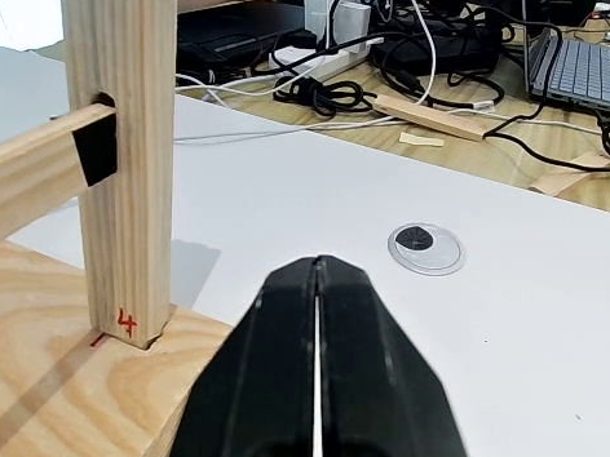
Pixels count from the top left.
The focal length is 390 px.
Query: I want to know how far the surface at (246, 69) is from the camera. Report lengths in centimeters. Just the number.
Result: 61.0
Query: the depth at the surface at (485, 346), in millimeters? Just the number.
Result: 229
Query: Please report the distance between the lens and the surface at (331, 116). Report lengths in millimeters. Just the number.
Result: 493
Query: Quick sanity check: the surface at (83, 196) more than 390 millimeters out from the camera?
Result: No
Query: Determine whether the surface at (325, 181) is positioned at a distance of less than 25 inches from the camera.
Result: Yes
